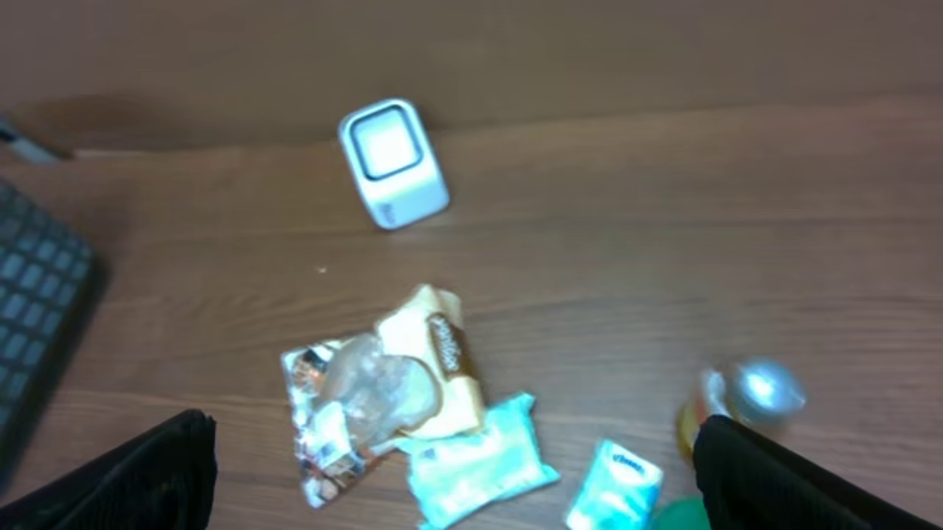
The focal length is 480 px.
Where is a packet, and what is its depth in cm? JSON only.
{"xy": [473, 470], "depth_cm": 40.5}
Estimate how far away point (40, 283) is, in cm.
53.4
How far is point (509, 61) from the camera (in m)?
0.56
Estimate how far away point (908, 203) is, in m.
0.46
